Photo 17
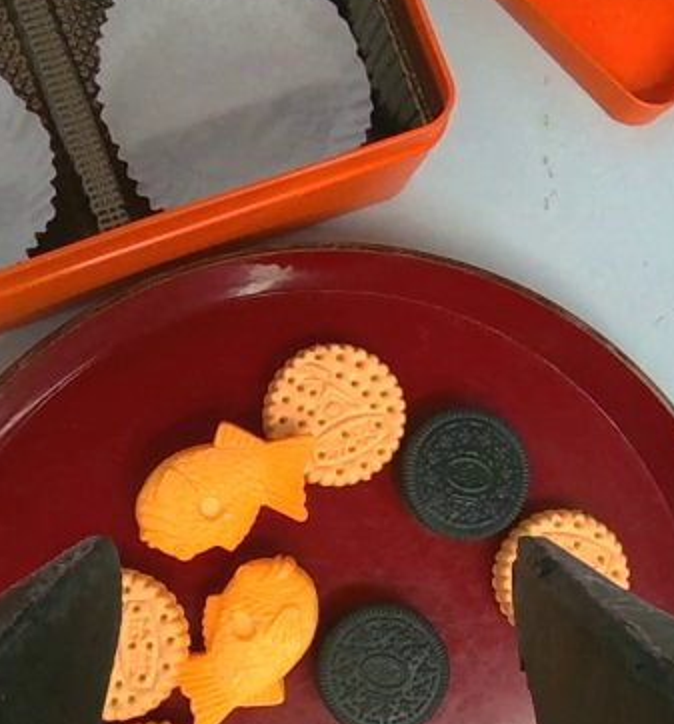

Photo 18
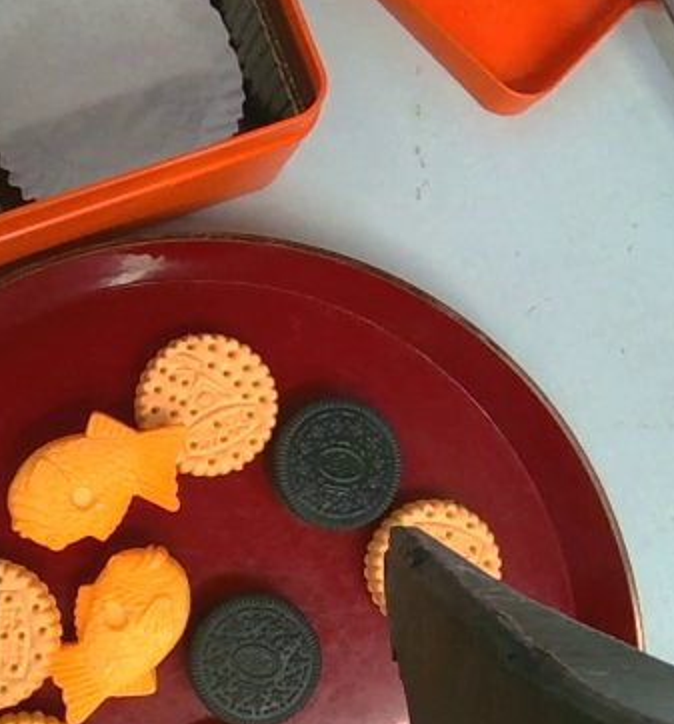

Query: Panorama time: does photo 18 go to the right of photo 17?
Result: yes
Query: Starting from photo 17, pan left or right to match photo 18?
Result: right
